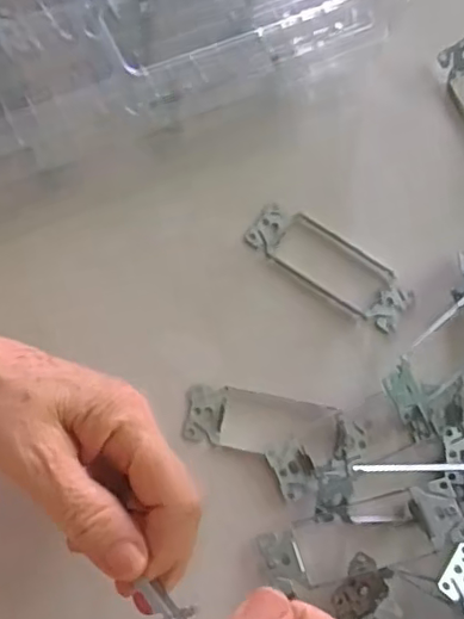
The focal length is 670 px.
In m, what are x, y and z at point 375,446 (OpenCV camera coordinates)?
(0.081, 0.080, 0.393)

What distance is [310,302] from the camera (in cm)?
42.2

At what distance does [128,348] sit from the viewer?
396 millimetres

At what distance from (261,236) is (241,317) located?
2.12 inches

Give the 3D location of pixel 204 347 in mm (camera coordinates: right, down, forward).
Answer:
(-17, 24, 401)

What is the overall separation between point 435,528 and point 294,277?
166mm

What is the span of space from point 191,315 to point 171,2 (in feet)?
0.605

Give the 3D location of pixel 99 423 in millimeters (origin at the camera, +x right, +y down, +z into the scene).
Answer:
(-57, 49, 278)

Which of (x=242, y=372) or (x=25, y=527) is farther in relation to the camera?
(x=242, y=372)

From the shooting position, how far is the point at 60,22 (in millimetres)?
374

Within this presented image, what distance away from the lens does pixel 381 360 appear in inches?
16.18

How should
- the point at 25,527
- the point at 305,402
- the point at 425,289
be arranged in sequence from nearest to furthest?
the point at 25,527 → the point at 305,402 → the point at 425,289

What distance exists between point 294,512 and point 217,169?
0.214 m

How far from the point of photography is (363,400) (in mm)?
398

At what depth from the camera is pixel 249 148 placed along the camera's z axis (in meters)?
0.446

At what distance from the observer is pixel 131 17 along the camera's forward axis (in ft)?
1.284

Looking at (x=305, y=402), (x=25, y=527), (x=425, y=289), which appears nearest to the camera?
(x=25, y=527)

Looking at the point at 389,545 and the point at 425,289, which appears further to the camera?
the point at 425,289

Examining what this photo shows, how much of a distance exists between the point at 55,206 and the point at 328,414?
206mm

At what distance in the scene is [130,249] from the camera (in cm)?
41.4

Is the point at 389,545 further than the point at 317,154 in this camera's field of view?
No

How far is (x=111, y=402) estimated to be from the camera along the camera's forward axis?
11.09 inches

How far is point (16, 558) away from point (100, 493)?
0.396ft
